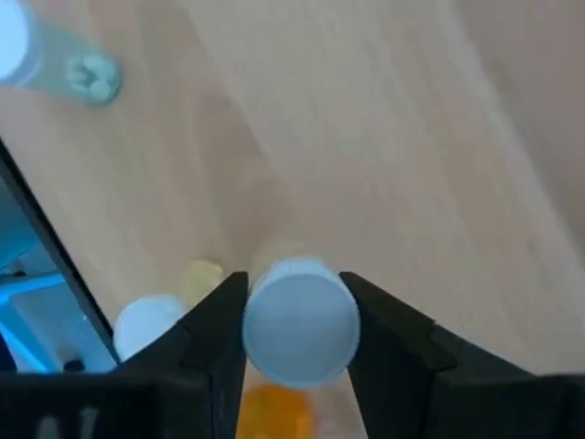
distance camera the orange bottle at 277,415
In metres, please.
It's about 0.172 m away.
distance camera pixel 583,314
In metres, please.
It's about 0.173 m away.
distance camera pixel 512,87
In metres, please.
It's about 0.203 m away.
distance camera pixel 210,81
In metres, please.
It's about 0.165 m away.
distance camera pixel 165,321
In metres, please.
It's about 0.116 m away.
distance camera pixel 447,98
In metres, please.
It's about 0.162 m away.
